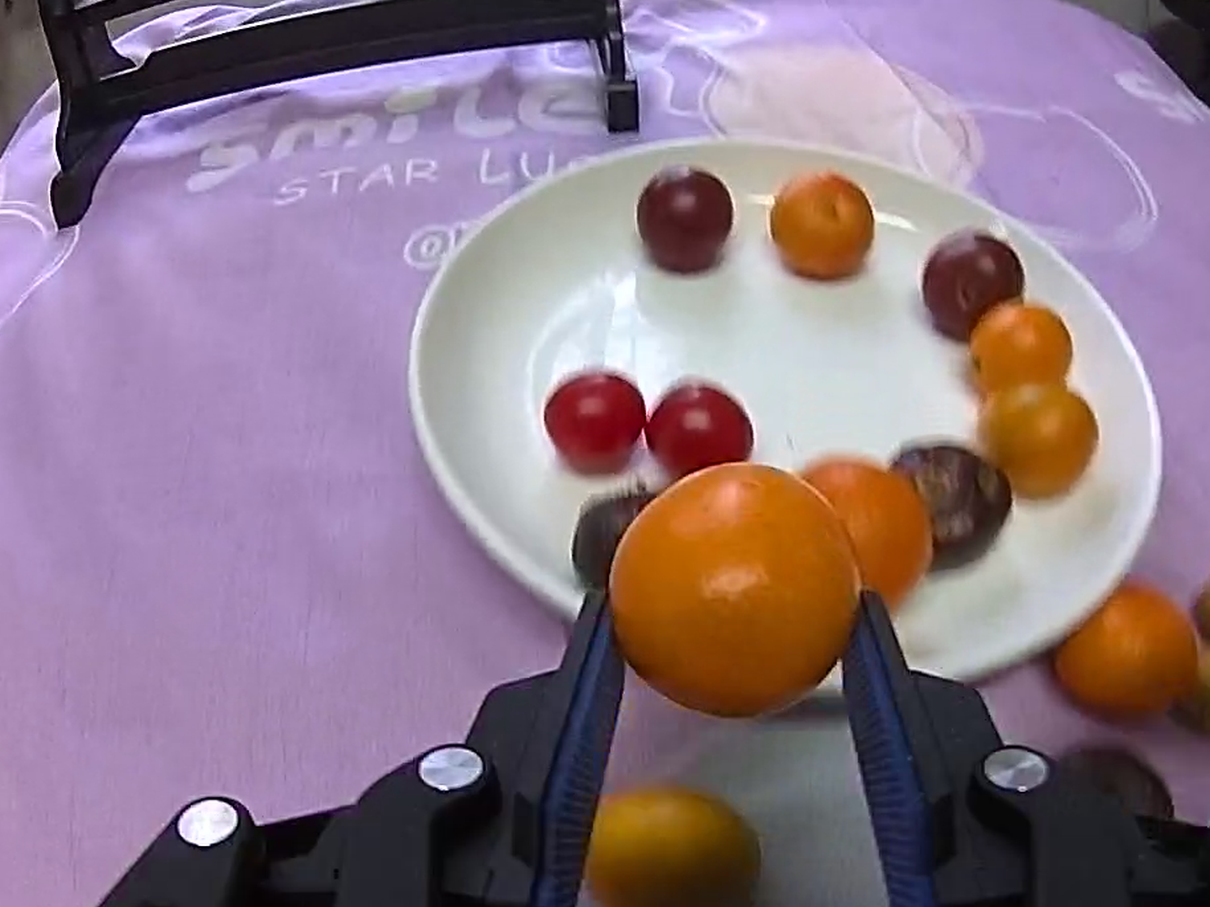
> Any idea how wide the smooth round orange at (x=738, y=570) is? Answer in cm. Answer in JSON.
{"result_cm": 3.3}
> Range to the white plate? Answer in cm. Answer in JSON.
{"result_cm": 30.4}
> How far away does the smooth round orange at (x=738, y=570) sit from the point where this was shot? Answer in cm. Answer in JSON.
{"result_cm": 10.2}
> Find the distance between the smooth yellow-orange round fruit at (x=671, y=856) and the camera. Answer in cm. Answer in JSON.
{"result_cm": 15.7}
